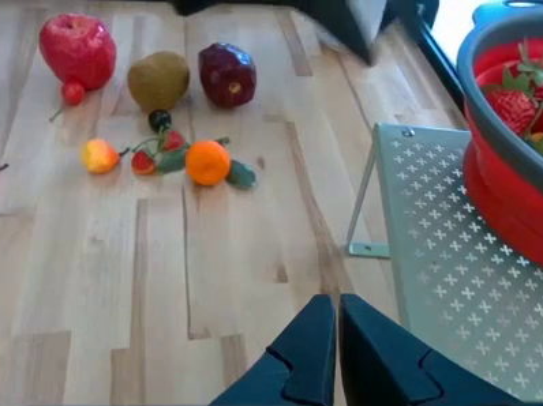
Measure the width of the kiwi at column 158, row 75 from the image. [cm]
Approx. 6.8 centimeters.

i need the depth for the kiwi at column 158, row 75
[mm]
Approx. 477 millimeters.

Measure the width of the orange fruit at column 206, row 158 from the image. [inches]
Approx. 1.6 inches.

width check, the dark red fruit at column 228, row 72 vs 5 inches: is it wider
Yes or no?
No.

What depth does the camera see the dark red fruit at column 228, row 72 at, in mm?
Approx. 486 millimeters.

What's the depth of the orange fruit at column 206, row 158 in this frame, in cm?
Approx. 42.5 centimeters.

